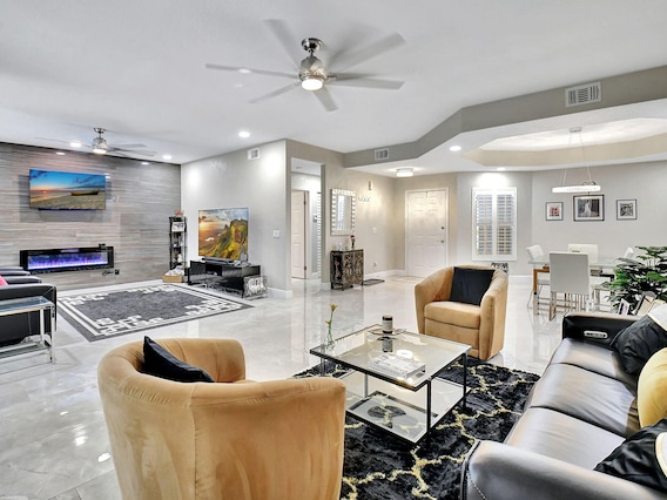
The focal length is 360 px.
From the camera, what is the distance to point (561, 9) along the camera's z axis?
102 inches

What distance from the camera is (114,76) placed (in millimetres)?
3516

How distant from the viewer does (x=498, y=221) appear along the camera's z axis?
8.26 meters

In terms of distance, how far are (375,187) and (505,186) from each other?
2914 millimetres

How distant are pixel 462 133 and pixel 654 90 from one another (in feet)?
6.07

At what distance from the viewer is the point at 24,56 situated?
3.07 meters

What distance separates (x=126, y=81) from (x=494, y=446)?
14.3ft

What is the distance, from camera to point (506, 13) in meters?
2.61

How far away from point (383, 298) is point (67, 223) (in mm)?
6202

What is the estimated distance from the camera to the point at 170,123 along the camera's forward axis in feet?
17.0

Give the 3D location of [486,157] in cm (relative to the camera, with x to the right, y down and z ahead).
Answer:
(313, -189, 745)

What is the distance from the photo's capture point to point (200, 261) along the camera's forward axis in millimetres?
7339

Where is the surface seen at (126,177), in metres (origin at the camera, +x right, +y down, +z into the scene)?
(-4.43, -1.54, 7.47)

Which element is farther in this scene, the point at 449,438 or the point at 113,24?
the point at 113,24

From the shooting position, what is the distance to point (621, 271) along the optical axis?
3.36 m

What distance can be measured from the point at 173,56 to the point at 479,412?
12.3ft

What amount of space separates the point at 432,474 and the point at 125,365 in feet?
5.12

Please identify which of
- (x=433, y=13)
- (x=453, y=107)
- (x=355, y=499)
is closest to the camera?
(x=355, y=499)

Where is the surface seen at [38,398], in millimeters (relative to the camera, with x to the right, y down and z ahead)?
(-2201, 1106, 2584)

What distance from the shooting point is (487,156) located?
747 centimetres

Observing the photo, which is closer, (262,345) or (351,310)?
(262,345)

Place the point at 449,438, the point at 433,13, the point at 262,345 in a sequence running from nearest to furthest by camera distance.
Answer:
1. the point at 449,438
2. the point at 433,13
3. the point at 262,345
